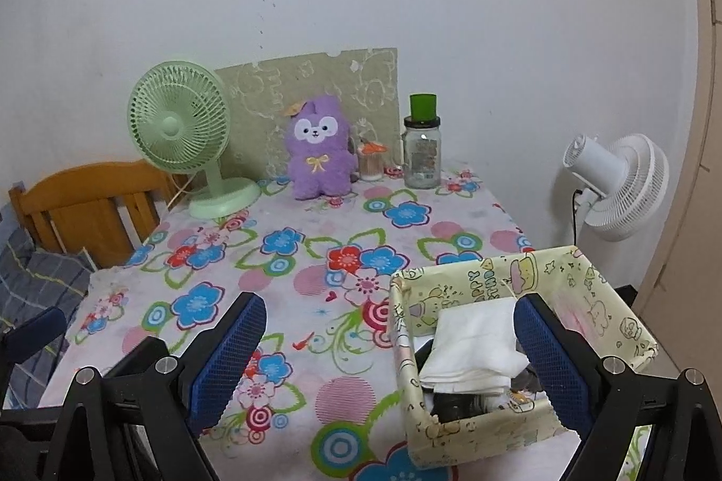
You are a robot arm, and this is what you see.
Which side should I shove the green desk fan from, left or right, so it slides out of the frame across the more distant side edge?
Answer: Left.
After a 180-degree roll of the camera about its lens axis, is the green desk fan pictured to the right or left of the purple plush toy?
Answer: Right.
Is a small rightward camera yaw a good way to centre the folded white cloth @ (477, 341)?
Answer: Yes.
